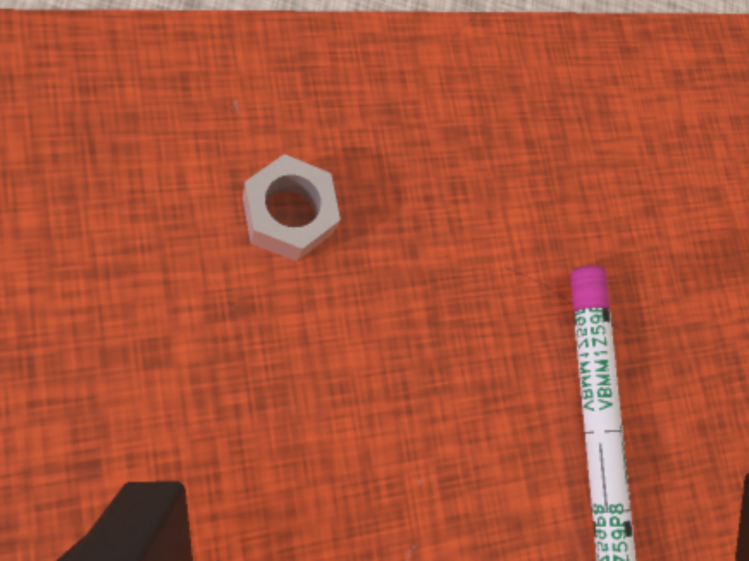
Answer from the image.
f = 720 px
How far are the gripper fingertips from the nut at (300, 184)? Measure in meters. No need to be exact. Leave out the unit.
0.14
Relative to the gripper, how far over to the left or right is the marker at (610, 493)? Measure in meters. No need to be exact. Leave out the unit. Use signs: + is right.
0.06
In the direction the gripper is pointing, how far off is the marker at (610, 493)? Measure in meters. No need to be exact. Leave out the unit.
0.10
